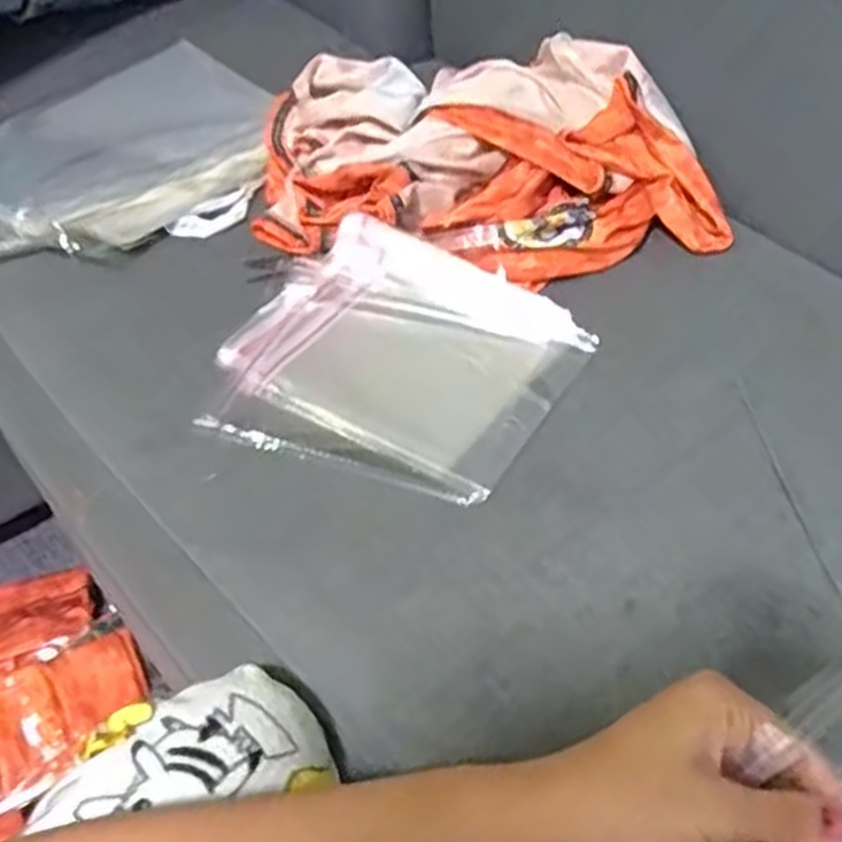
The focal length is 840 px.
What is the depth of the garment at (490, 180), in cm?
64.9
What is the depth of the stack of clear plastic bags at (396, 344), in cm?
53.4
